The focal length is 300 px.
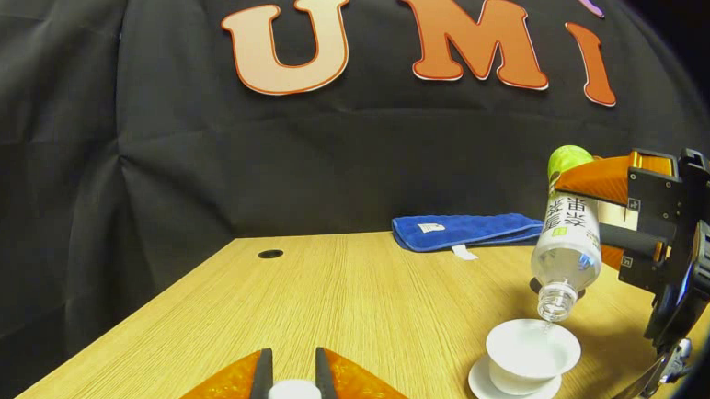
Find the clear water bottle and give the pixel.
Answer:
(566, 243)

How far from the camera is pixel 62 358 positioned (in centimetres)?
26.4

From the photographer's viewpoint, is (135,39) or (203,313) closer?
(203,313)

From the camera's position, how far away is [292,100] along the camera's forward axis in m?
0.66

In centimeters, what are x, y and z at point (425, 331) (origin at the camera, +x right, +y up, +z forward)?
(9.1, -17.2, 31.1)

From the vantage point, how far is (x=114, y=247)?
1.683 feet

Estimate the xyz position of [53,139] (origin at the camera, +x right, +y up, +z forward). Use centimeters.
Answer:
(-57.9, 17.2, 34.3)

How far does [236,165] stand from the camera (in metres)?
0.69

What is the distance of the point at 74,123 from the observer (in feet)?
1.31

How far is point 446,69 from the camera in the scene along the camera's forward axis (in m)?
0.61

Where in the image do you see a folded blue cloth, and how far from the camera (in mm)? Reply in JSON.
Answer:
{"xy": [464, 231], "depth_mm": 615}

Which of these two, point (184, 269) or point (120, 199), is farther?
point (184, 269)

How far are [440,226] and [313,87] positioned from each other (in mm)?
462

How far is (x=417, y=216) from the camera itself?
718 millimetres

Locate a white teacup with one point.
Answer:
(532,353)

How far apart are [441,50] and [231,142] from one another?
1.904 ft

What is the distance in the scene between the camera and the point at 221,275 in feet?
1.65

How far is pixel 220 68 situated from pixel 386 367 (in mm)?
785

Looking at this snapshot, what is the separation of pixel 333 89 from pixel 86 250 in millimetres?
694

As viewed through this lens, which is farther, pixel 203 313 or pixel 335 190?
pixel 335 190
